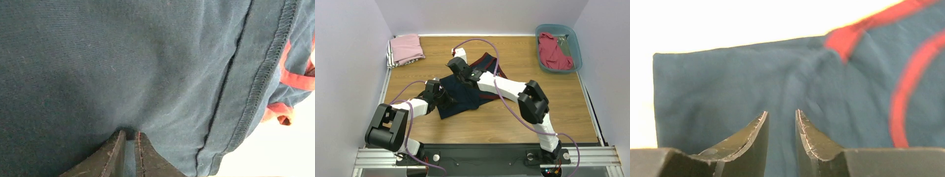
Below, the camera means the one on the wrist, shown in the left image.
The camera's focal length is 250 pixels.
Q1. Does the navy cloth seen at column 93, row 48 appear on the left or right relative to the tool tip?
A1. Easy: left.

